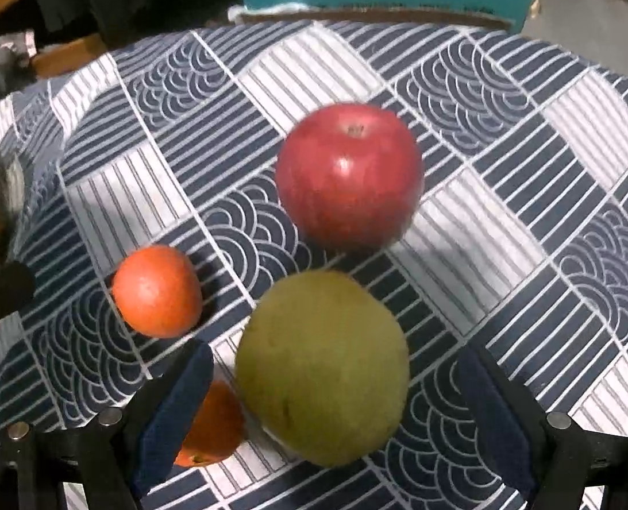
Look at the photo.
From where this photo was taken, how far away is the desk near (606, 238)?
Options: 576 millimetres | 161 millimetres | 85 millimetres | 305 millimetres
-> 161 millimetres
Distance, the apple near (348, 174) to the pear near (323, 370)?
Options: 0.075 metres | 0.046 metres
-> 0.075 metres
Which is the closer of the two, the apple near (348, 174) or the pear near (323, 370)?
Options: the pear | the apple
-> the pear
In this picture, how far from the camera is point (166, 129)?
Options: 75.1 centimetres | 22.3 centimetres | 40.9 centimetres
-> 22.3 centimetres
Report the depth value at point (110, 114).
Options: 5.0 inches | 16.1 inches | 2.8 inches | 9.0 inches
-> 9.0 inches
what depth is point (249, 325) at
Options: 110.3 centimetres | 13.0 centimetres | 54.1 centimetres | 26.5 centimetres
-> 13.0 centimetres
